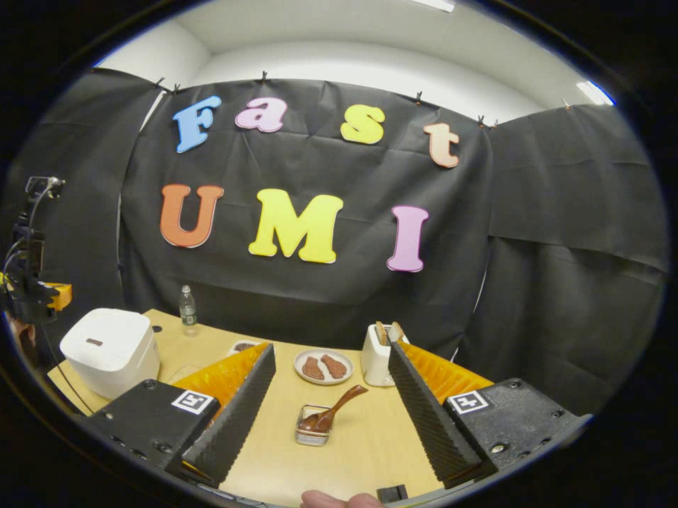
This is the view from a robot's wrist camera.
excess range of the surface at (409,334) relative to the surface at (204,261) = 12.9 cm.
